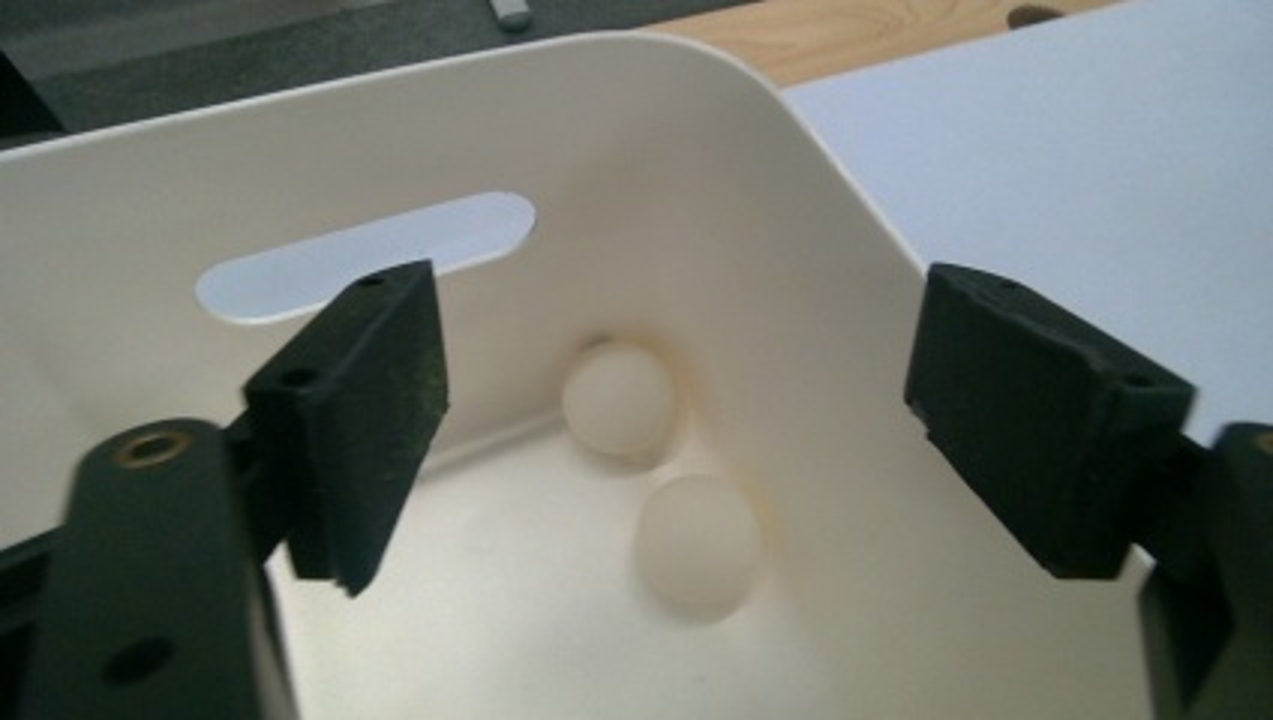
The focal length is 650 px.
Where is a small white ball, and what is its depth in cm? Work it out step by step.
Pixel: (619, 403)
Opposite edges: (562, 400), (677, 400)
Size in the image = 677 − 562 = 115 px
Real size ≈ 4.2 cm
Depth = focal length × real size ÷ size in the image = 650 × 4.2 ÷ 115 = 23.7 cm
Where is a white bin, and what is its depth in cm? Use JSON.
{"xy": [710, 247], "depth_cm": 17.8}
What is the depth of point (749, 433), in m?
0.208
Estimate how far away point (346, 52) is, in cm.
138.9
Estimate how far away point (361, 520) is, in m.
0.079
